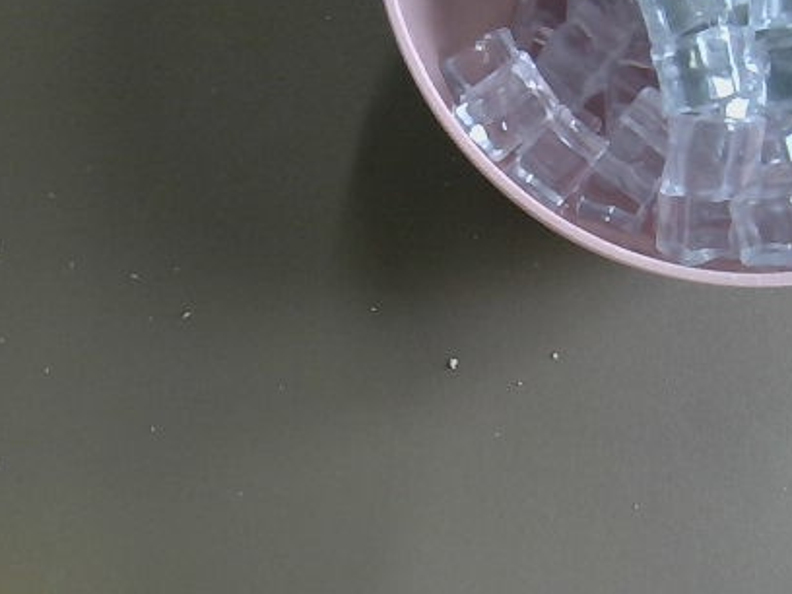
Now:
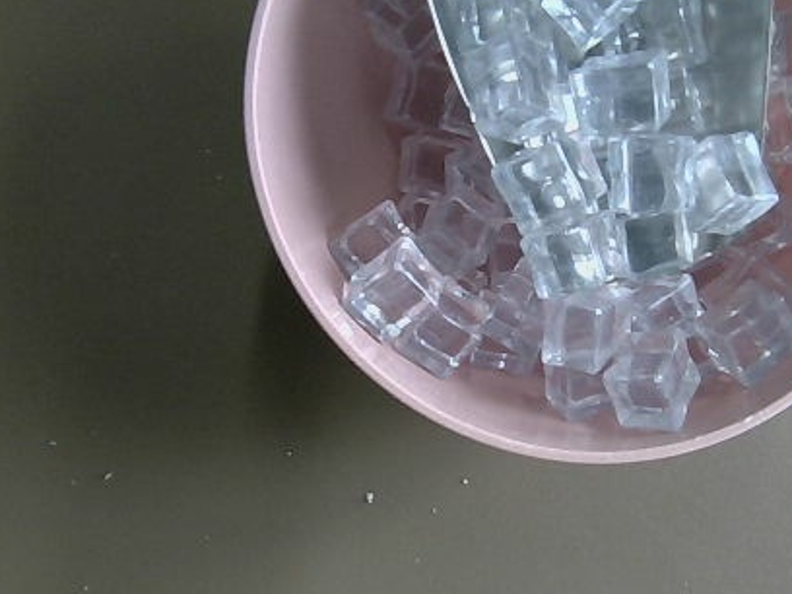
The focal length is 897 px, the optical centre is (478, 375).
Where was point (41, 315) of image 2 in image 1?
[136, 145]
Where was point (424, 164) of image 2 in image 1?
[542, 5]
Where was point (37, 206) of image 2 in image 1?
[143, 34]
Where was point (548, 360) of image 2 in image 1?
[666, 192]
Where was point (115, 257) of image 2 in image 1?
[215, 91]
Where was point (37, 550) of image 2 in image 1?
[108, 385]
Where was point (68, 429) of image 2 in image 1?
[151, 264]
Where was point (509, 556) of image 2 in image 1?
[595, 440]
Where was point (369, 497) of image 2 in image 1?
[453, 363]
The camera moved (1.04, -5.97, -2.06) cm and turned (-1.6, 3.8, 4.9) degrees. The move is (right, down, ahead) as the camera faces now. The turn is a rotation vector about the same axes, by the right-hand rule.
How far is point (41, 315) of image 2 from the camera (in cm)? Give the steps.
Match in image 1: (136, 145)
Lens distortion: small
With the camera's turn undone = (136, 145) rotated by (1.6, -3.8, -4.9) degrees = (43, 145)
Disparity in y = 145 - 315 = -170 px
Pixels from centre = 145 - 375 = -230 px
Depth = (focal length * move down - pixels from centre * move ahead) / disparity = (897 * (-5.97) - (-230) * (-2.06)) / (-170) = (-5355.09 - 473.8) / (-170) = -5828.89 / (-170) = 34.3 cm
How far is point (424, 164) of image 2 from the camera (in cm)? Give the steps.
Match in image 1: (542, 5)
Lens distortion: small
With the camera's turn undone = (542, 5) rotated by (1.6, -3.8, -4.9) degrees = (450, -26)
Disparity in y = -26 - 164 = -190 px
Pixels from centre = -26 - 375 = -401 px
Depth = (focal length * move down - pixels from centre * move ahead) / disparity = (897 * (-5.97) - (-401) * (-2.06)) / (-190) = (-5355.09 - 826.06) / (-190) = -6181.15 / (-190) = 32.5 cm
